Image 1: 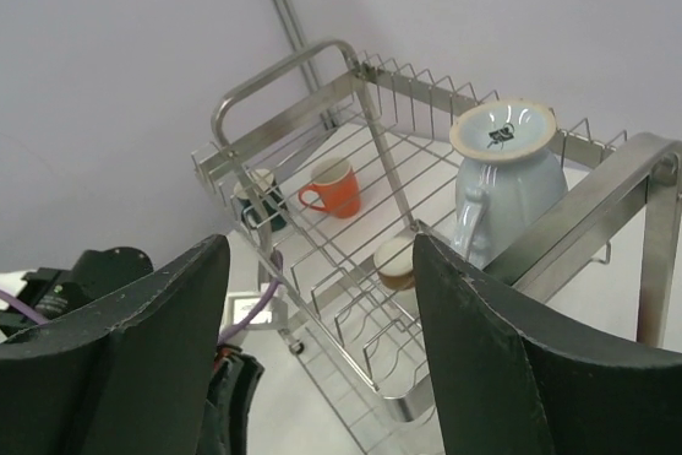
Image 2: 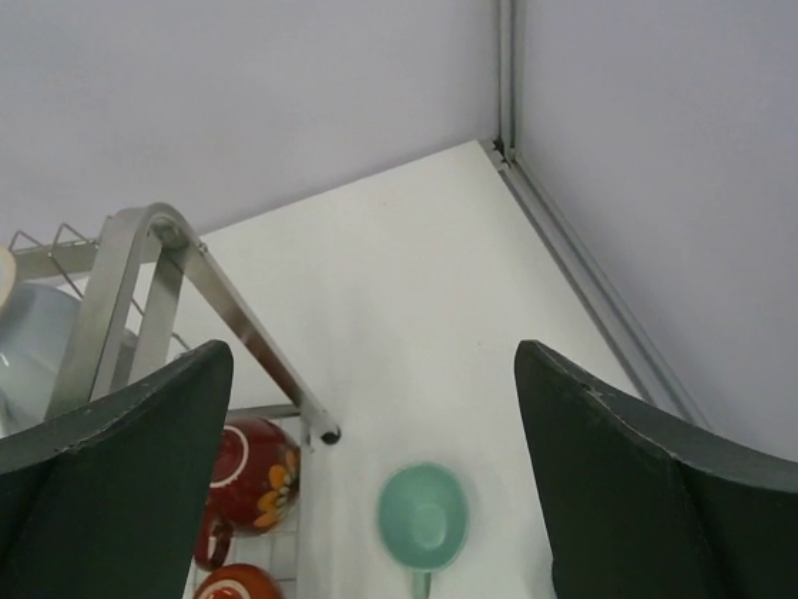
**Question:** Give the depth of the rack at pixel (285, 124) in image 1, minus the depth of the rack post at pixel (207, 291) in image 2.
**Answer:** 20 cm

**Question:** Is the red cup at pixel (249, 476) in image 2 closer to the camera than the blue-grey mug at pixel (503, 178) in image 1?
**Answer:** No

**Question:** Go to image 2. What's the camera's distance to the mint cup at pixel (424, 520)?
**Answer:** About 55 cm

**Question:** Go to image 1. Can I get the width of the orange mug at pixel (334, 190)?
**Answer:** About 11 cm

